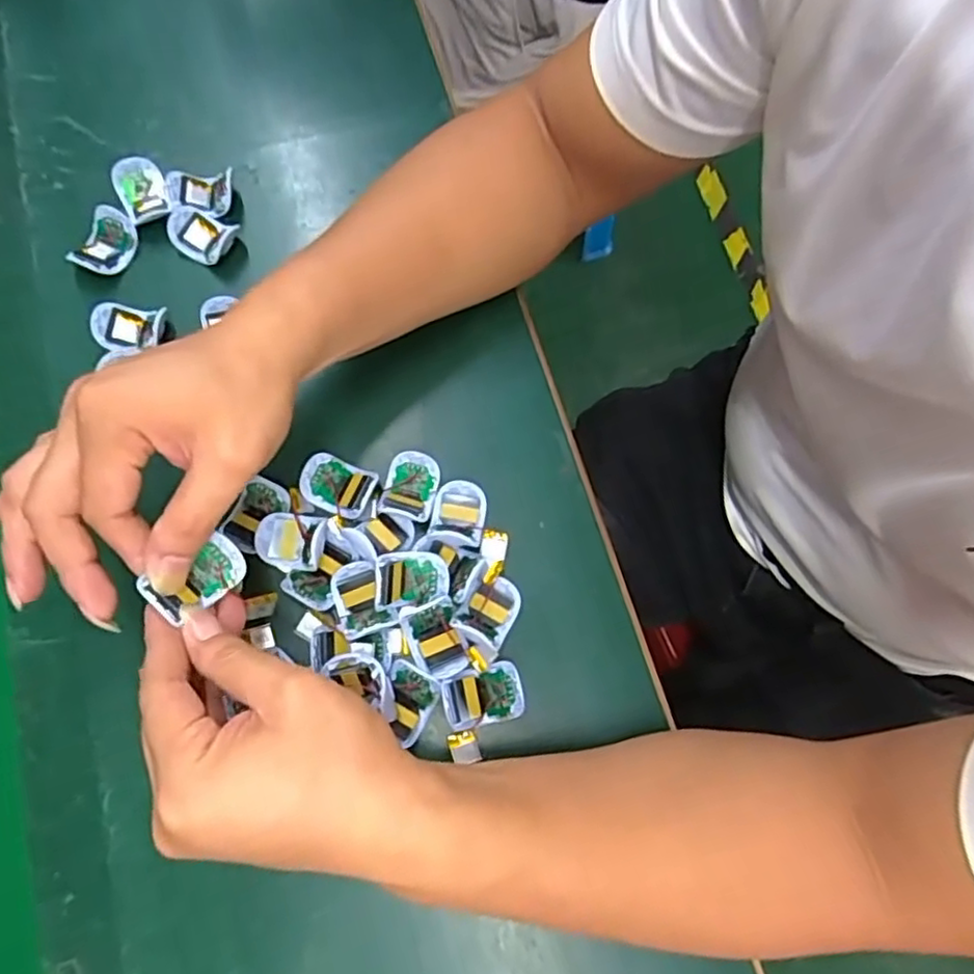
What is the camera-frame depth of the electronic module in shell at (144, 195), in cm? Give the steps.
Edge pixels: (125, 158), (155, 220)
Real size across the line of sight ~ 4.5 cm
Size in pixels = sqrt((155 - 125)**2 + (220 - 158)**2) = 69 px
Focal length ~ 680 px
Depth = focal length * real size / size in pixels = 680 * 4.5 / 69 = 44.3 cm
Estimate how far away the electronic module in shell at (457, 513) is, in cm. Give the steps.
Edge pixels: (469, 481), (453, 536)
Real size across the line of sight ~ 3.3 cm
Size in pixels = sqrt((469 - 453)**2 + (536 - 481)**2) = 57 px
Depth = focal length * real size / size in pixels = 680 * 3.3 / 57 = 39.4 cm
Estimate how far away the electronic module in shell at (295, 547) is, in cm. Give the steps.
Edge pixels: (255, 539), (324, 539)
Real size across the line of sight ~ 3.9 cm
Size in pixels = 324 - 255 = 69 px
Depth = focal length * real size / size in pixels = 680 * 3.9 / 69 = 38.4 cm
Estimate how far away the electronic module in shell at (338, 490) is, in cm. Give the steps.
Edge pixels: (302, 471), (369, 501)
Real size across the line of sight ~ 4.3 cm
Size in pixels = sqrt((369 - 302)**2 + (501 - 471)**2) = 73 px
Depth = focal length * real size / size in pixels = 680 * 4.3 / 73 = 40.1 cm
